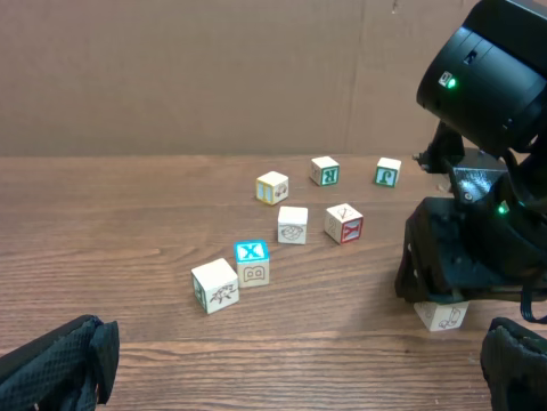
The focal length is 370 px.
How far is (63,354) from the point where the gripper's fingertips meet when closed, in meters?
0.05

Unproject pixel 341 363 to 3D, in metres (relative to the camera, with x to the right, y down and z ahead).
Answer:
(0.051, 0.120, 0.278)

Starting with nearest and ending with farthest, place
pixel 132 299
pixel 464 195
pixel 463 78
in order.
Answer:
pixel 463 78, pixel 464 195, pixel 132 299

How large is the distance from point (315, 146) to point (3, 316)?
46.8cm

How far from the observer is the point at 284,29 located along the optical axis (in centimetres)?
53.1

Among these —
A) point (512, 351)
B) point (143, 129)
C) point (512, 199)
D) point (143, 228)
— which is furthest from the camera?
point (143, 129)

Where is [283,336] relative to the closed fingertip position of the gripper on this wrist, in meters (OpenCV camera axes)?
(0.006, 0.072, 0.205)

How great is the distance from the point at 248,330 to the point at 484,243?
0.19m

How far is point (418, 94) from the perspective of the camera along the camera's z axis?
21.0 centimetres

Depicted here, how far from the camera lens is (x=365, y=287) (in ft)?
1.15

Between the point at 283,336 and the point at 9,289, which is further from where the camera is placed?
the point at 9,289

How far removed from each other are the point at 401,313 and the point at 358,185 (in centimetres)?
24.2

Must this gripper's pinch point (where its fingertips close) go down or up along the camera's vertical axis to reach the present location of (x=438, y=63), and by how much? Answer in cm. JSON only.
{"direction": "up", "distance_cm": 10.9}

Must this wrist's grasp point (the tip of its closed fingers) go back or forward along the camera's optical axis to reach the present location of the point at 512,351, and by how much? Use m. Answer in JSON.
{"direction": "back", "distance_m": 0.020}

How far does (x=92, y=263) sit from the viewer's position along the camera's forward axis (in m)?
0.38

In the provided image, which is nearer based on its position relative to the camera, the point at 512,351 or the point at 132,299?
the point at 512,351

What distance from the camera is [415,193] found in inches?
20.10

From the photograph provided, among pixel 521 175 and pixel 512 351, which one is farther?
pixel 521 175

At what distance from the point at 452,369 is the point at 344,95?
0.43 meters

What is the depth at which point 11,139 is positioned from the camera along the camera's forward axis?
614 mm

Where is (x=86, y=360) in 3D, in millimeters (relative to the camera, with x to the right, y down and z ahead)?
(-45, 37, 90)

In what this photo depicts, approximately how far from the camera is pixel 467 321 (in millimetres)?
312

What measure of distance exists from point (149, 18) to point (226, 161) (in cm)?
22.8

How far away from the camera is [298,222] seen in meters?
0.39

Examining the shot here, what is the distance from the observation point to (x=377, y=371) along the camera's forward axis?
0.892 feet

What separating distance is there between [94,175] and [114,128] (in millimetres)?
97

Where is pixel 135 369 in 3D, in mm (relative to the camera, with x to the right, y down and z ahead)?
(-101, 120, 273)
